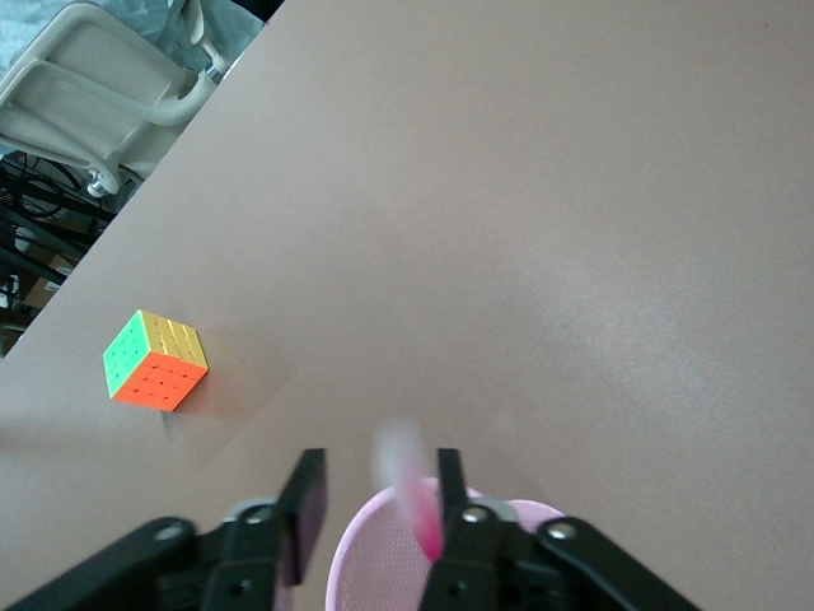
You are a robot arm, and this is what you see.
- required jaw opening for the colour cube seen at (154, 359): 9 cm
